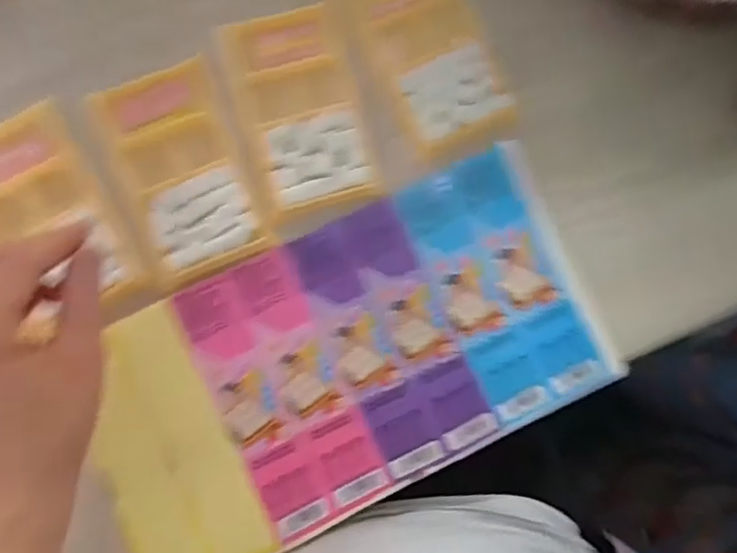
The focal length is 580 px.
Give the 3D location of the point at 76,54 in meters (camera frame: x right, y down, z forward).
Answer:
(-0.206, -0.156, 0.392)

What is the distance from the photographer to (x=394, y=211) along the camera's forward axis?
382mm

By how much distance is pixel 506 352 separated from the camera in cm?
38.8

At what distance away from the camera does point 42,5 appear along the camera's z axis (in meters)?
0.381

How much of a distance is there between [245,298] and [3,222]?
0.527 feet

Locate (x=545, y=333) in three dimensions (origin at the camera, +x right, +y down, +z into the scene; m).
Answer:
(0.117, 0.038, 0.390)

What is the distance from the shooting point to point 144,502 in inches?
13.70

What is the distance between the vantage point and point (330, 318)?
0.374 m

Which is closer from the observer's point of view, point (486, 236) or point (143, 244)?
point (143, 244)

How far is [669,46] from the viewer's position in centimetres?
41.9

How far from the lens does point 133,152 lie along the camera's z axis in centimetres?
35.8

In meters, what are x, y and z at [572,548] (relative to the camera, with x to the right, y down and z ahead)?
(0.137, 0.183, 0.401)

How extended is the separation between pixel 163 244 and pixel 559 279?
26.0cm

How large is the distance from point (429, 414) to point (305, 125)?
20.4 centimetres

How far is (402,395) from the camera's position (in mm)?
376

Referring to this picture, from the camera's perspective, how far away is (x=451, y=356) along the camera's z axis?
0.383 metres

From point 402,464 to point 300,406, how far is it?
0.248 feet

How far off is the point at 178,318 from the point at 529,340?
23.0 centimetres

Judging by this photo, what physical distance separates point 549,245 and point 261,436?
0.227 m

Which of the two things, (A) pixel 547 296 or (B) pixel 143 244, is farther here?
(A) pixel 547 296
